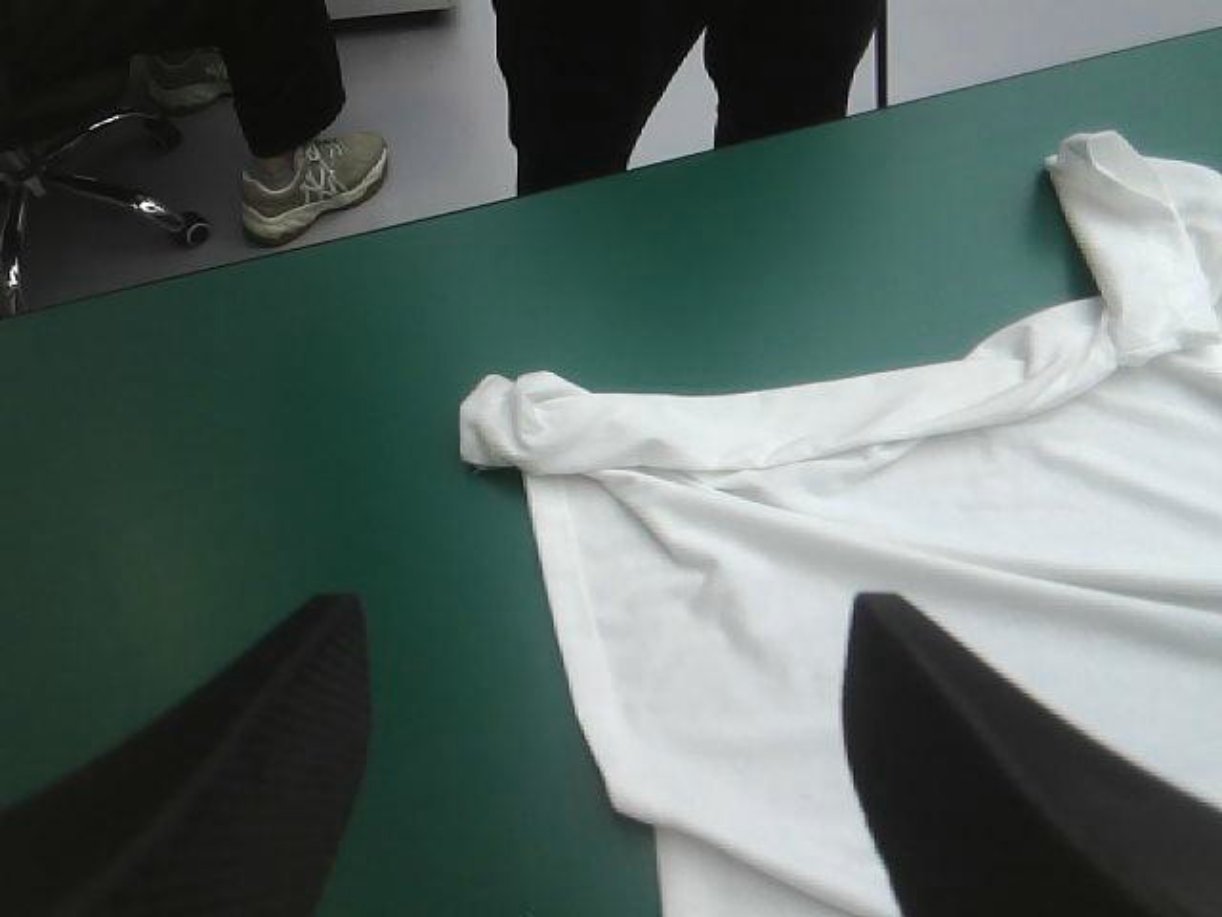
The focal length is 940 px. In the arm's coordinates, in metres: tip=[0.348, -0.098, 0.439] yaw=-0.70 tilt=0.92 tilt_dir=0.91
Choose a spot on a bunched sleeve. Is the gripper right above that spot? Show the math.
Bunched sleeve: at (526, 423)
Where the gripper would land: (663, 901)
Gap right in the picture ≈ -0.062 m
Gap up in the picture ≈ 0.234 m
Picture right, in the arm's axes = (cos(yaw), sin(yaw)) = (cos(-0.70), sin(-0.70)) = (0.765, -0.644)
Picture up, in the arm's axes = (-sin(yaw), cos(yaw)) = (0.644, 0.765)
Move = gap right × picture right + gap up × picture up = -0.062 × (0.765, -0.644) + 0.234 × (0.644, 0.765) = (0.103, 0.219) m
Target = tip + move = (0.348, -0.098) + (0.103, 0.219) = (0.451, 0.121) m
Distance to move = √(0.103² + 0.219²) = 0.242 m
Lined up (within 0.02 m)? 0.242 ≥ 0.02, so no
